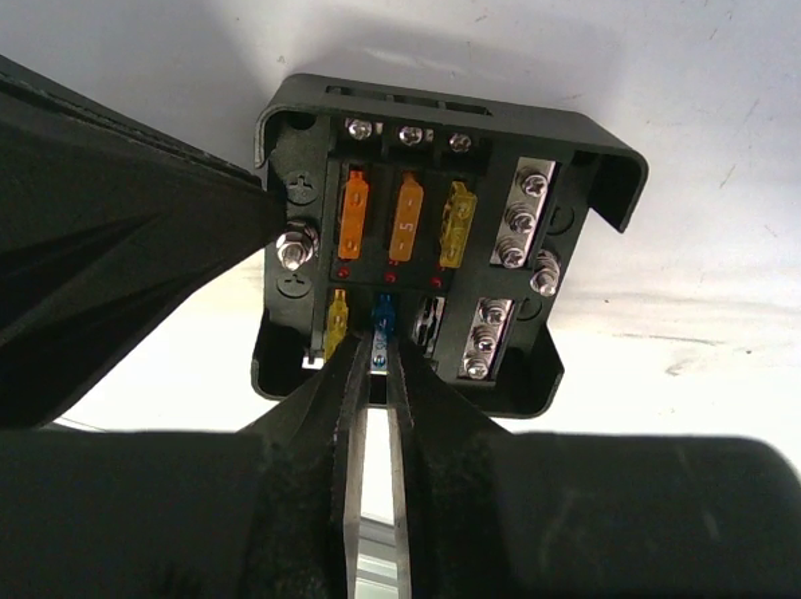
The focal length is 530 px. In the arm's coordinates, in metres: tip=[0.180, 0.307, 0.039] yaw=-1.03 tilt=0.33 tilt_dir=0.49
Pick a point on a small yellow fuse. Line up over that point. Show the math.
Small yellow fuse: pixel (459, 209)
Where the gripper would land: (367, 342)
Error right in the picture ~ 0.023 m
Error up in the picture ~ 0.042 m
Picture right, in the arm's axes = (cos(yaw), sin(yaw)) = (cos(-1.03), sin(-1.03)) = (0.515, -0.857)
Picture up, in the arm's axes = (-sin(yaw), cos(yaw)) = (0.857, 0.515)
Move = error right * picture right + error up * picture up = 0.023 * (0.515, -0.857) + 0.042 * (0.857, 0.515) = (0.048, 0.002) m
New position = tip + move = (0.180, 0.307) + (0.048, 0.002) = (0.228, 0.309) m
Distance to move = sqrt(0.048**2 + 0.002**2) = 0.048 m
Lined up before moving (within 0.02 m)? 0.048 >= 0.02, so no
